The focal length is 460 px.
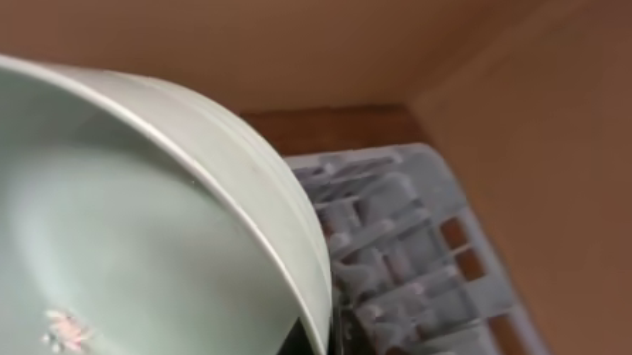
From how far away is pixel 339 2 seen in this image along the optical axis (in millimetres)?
369

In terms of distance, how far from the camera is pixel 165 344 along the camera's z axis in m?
0.144

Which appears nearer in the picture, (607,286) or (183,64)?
(183,64)

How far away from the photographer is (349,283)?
16.02 inches

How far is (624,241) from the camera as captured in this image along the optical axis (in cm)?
49.8

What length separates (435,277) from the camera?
1.408ft

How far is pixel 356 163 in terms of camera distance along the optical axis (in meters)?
0.365

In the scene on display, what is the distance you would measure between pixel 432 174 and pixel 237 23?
0.223m

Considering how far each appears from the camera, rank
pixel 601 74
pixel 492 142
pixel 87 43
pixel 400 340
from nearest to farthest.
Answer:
pixel 87 43 < pixel 400 340 < pixel 601 74 < pixel 492 142

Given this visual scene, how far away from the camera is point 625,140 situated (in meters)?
0.489

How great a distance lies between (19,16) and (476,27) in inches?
17.55

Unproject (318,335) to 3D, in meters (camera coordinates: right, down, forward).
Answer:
(0.000, 0.025, 0.073)

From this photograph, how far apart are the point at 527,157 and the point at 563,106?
72mm

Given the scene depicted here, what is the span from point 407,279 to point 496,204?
0.222 meters

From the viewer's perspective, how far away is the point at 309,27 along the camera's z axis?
0.381 meters

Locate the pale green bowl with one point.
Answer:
(89, 249)

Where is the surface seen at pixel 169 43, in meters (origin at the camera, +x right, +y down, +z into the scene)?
(-0.101, -0.093, 0.317)

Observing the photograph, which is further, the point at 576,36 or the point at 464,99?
the point at 464,99
